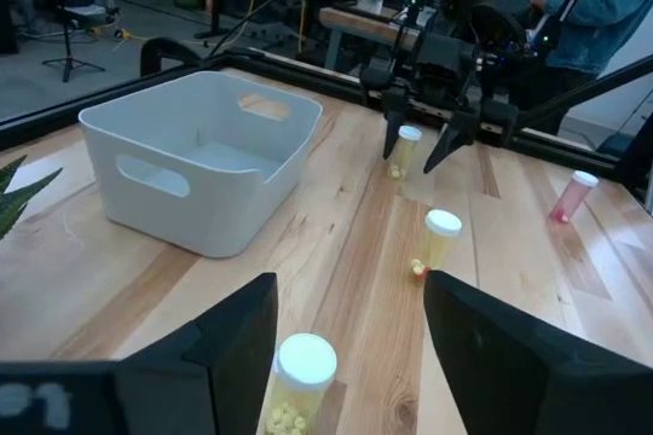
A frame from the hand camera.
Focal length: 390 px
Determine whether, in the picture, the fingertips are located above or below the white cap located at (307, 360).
above
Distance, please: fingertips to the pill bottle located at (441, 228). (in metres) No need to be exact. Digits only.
0.22
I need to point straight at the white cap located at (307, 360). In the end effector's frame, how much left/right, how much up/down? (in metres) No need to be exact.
0.02 left, then 0.07 down
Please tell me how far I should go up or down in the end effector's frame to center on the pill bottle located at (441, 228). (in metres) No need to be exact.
0.05 down
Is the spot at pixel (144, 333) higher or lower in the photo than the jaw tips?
lower
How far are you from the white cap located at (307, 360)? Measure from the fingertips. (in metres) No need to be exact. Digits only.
0.09
